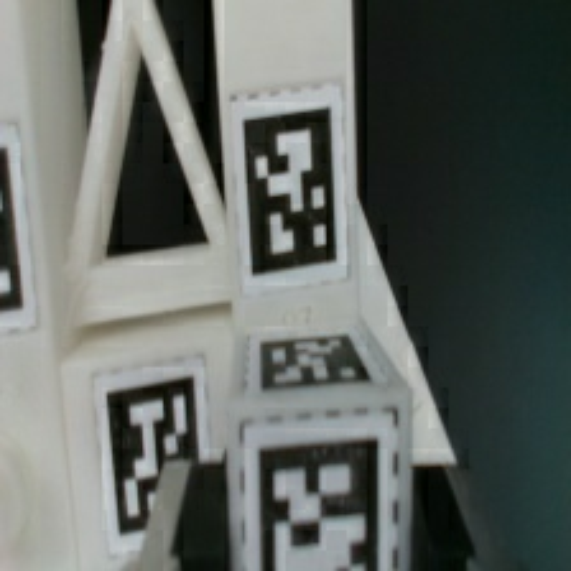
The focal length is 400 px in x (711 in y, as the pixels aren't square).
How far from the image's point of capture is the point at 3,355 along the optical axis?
9.1 centimetres

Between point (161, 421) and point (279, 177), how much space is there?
0.041 m

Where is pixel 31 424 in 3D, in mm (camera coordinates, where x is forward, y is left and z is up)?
(90, 57, -18)

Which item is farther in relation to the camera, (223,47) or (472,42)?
(472,42)

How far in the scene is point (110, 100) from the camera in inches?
3.92

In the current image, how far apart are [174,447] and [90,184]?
40mm

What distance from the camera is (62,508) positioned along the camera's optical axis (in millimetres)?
92

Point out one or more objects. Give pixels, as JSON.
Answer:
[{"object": "post", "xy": [289, 197]}]

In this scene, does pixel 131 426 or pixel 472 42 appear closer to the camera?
pixel 131 426

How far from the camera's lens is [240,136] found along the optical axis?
9.2 cm

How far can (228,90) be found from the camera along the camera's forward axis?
0.316 feet

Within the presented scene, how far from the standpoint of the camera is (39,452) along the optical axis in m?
0.090

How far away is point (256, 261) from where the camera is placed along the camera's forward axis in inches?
3.51

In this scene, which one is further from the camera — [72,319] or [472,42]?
[472,42]

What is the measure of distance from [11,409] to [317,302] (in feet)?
0.231

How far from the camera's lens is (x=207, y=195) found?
105mm

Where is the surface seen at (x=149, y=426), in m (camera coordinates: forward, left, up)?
(0.092, 0.032, -0.019)

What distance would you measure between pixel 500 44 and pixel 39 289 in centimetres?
16.5
